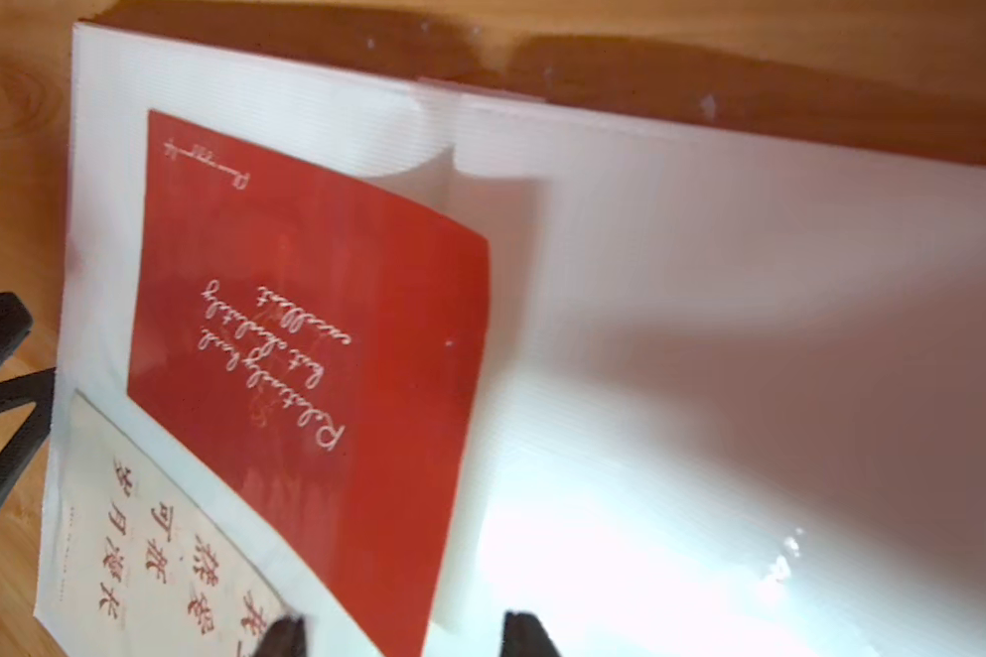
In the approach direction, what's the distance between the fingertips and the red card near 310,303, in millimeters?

~87 millimeters

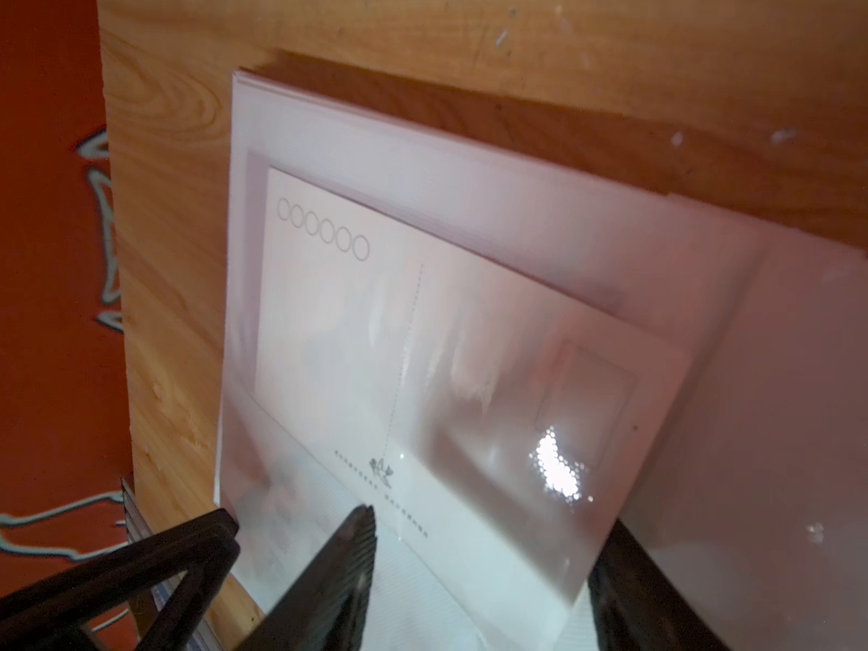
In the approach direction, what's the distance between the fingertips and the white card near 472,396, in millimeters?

~21 millimeters

